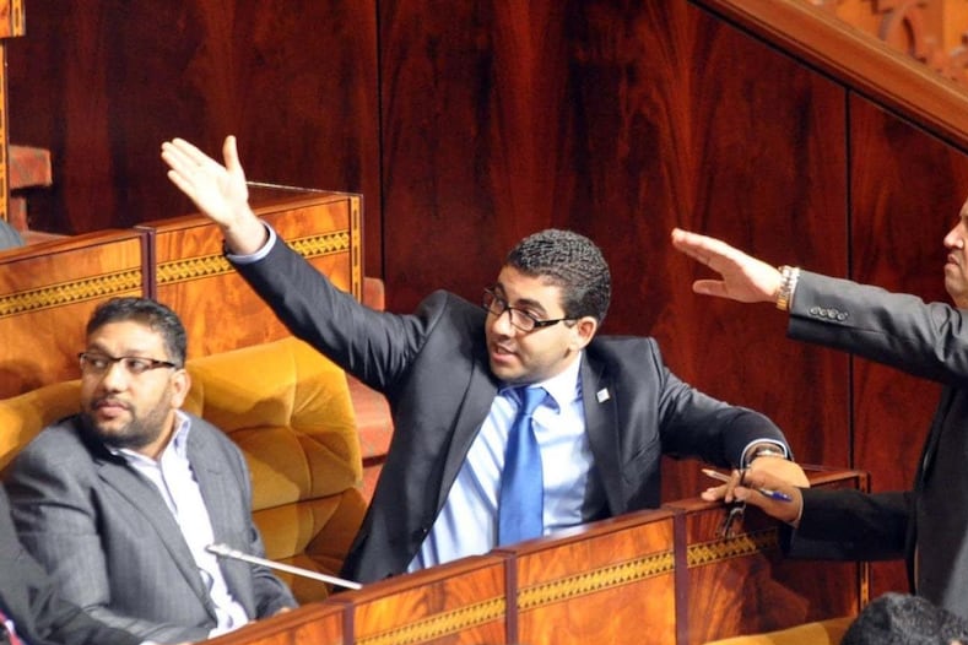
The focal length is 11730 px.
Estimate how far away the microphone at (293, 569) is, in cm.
1838.3
